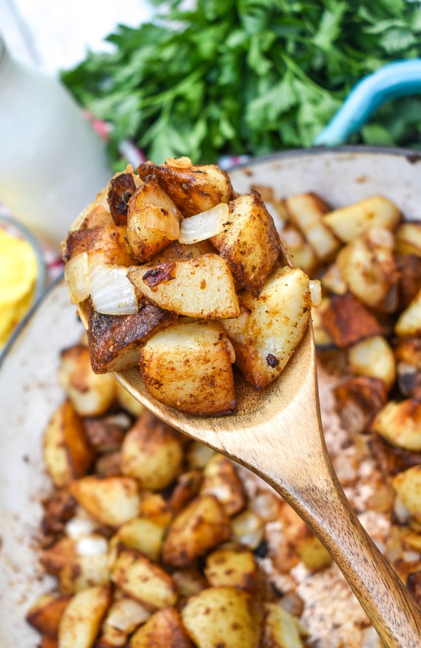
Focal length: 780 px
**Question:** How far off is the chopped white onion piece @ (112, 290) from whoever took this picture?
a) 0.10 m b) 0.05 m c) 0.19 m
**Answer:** c) 0.19 m

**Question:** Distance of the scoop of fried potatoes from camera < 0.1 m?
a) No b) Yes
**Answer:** a) No

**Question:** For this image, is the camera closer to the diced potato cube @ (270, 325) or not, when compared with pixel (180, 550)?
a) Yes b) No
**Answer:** a) Yes

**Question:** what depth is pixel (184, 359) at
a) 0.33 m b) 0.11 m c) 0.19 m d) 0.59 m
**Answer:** c) 0.19 m

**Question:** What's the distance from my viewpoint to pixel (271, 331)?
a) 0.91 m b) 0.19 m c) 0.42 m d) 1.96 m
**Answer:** b) 0.19 m

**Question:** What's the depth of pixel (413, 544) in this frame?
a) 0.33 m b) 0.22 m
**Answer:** b) 0.22 m

